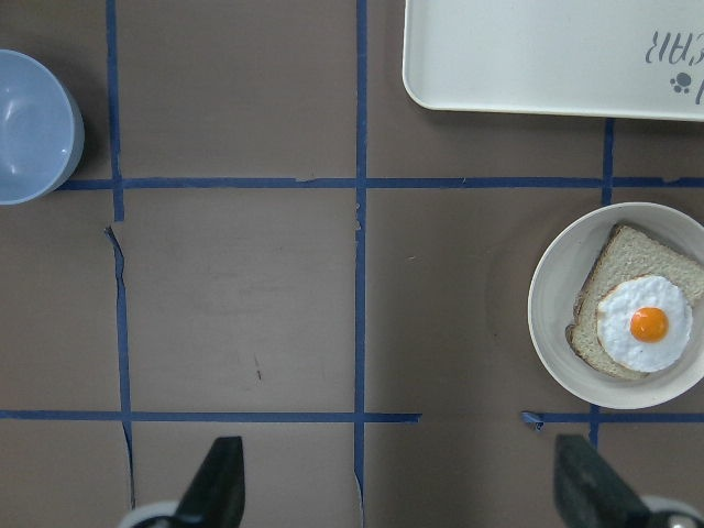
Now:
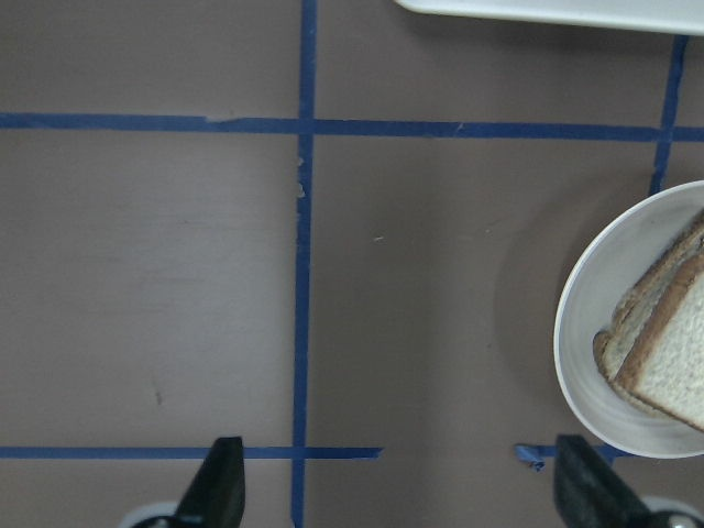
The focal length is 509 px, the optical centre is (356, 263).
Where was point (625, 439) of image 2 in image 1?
[600, 402]
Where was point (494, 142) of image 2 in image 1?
[488, 190]
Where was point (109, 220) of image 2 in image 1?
[231, 248]
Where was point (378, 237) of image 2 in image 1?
[412, 256]
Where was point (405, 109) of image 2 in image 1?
[427, 170]
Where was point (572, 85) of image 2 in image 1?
[538, 151]
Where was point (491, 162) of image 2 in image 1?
[487, 203]
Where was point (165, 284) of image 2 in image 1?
[266, 291]
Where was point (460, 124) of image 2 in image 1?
[463, 179]
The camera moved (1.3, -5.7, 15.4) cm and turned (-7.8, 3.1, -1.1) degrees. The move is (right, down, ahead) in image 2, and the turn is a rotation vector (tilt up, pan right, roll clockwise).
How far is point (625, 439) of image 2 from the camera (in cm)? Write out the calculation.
Same point in image 1: (600, 402)
Lens distortion: small
With the camera's turn undone = (600, 402) rotated by (7.8, -3.1, 1.1) degrees = (559, 332)
Shift in y = 332 - 439 = -107 px
Pixels from centre = 332 - 263 = 69 px
Depth = (focal length · move down - pixels from centre · move ahead) / shift = (509 · (-5.7) - 69 · 15.4) / (-107) = (-2901.3 - 1062.6) / (-107) = -3963.9 / (-107) = 37.0 cm
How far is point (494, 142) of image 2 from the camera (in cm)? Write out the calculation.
Same point in image 1: (488, 190)
Lens distortion: small
With the camera's turn undone = (488, 190) rotated by (7.8, -3.1, 1.1) degrees = (464, 121)
Shift in x = 464 - 494 = -30 px
Pixels from centre = 464 - 356 = 108 px
Depth = (focal length · move right - pixels from centre · move ahead) / shift = (509 · 1.3 - 108 · 15.4) / (-30) = (661.7 - 1663.2) / (-30) = -1001.5 / (-30) = 33.4 cm
